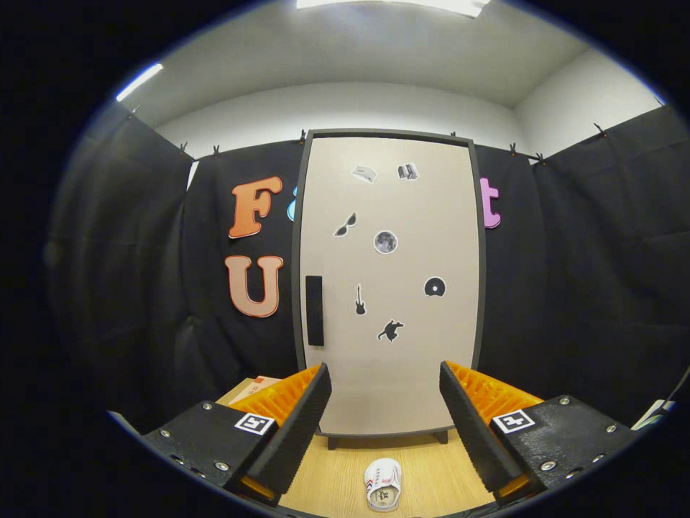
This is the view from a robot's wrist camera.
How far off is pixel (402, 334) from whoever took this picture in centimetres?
41.7 centimeters

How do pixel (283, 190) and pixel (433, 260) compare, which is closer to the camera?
pixel (433, 260)

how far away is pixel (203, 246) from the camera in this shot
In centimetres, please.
108.9 centimeters

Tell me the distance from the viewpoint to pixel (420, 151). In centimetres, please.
43.6 centimeters

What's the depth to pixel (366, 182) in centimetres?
44.4 centimeters

